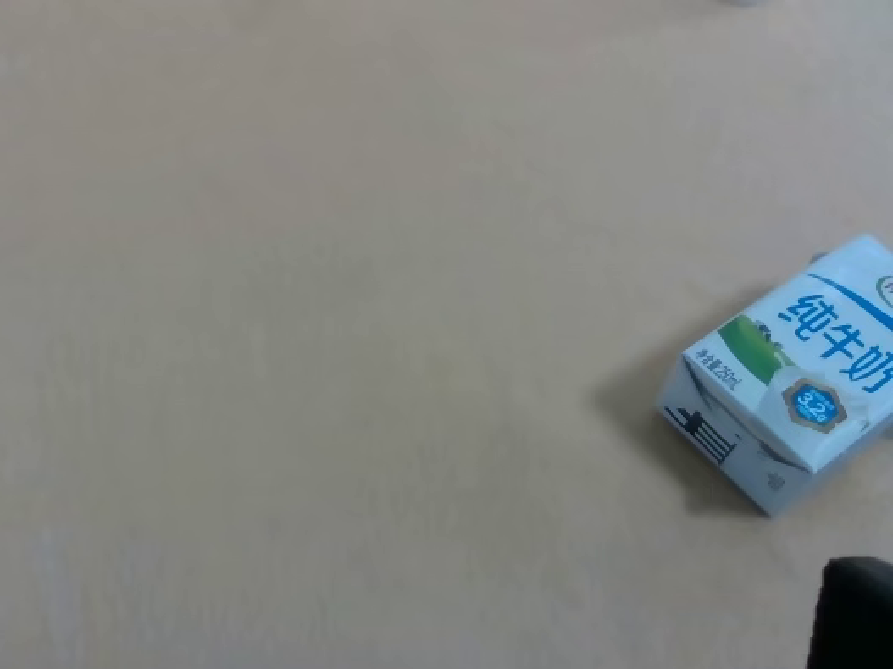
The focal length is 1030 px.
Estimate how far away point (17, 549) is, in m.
0.387
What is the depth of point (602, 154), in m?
0.505
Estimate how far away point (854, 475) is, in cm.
40.7
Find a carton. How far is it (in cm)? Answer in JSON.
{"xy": [800, 398], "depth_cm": 37.5}
